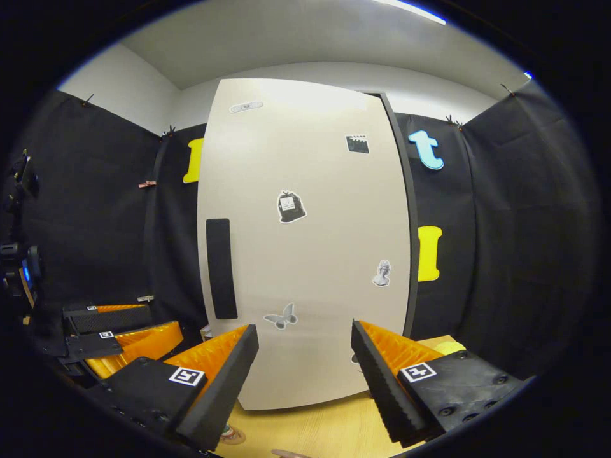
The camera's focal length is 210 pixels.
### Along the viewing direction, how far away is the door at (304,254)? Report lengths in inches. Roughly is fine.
13in.

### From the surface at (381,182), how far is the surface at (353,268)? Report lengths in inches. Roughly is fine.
7in.

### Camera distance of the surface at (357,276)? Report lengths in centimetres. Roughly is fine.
34cm.

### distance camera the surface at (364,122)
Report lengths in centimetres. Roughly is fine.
37cm.

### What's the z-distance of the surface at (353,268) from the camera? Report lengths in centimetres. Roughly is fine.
34cm.

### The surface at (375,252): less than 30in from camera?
Yes.

